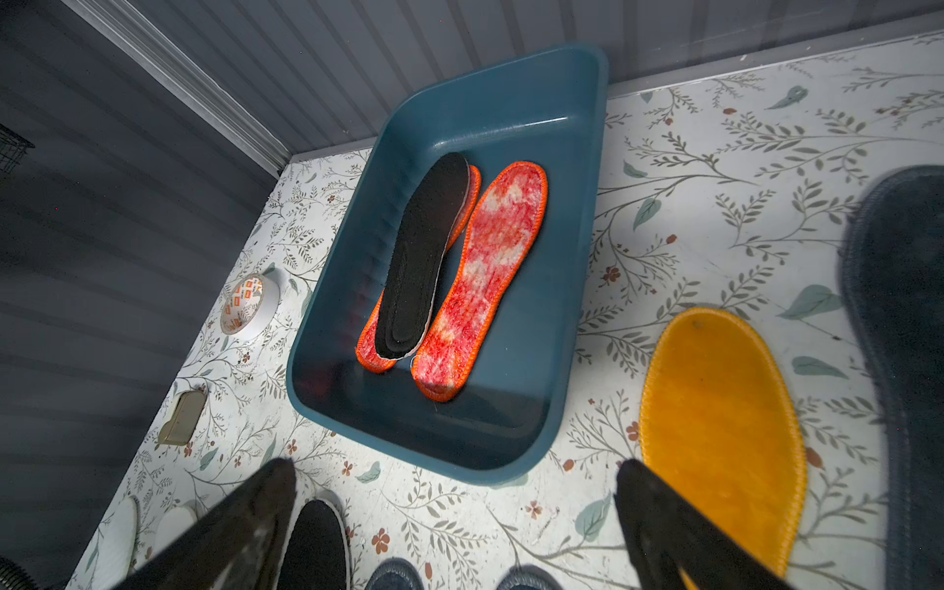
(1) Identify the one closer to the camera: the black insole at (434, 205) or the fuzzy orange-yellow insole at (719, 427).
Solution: The fuzzy orange-yellow insole.
